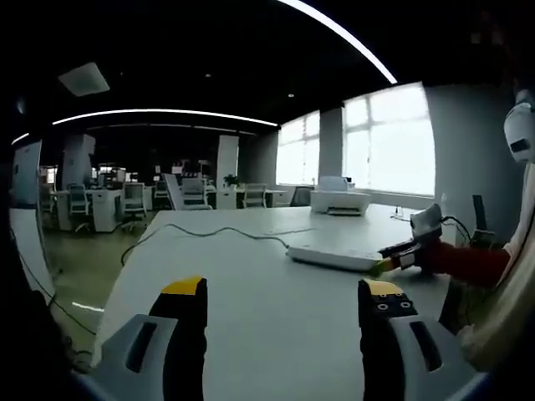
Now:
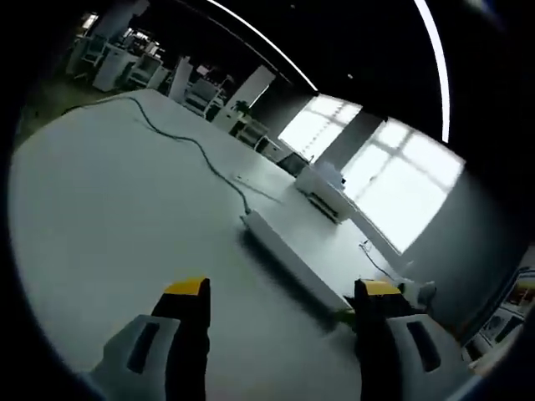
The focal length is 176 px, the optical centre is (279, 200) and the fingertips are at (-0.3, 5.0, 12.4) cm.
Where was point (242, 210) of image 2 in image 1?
[284, 249]
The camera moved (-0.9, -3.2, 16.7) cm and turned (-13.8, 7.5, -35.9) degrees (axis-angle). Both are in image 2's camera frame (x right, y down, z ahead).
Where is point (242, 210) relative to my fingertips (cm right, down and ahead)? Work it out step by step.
Match in image 1: (284, 249)
Lens distortion: too large to triangulate
Depth by eye ~ 35.7 cm
Right of the camera ~ -7.7 cm
Down from the camera ~ 2.1 cm
Offset = (right, down, depth) - fingertips = (-7.7, 2.1, 35.7) - (-0.3, 5.0, 12.4) = (-7.4, -2.9, 23.3) cm
If I closed now, would that point be between the fingertips? no
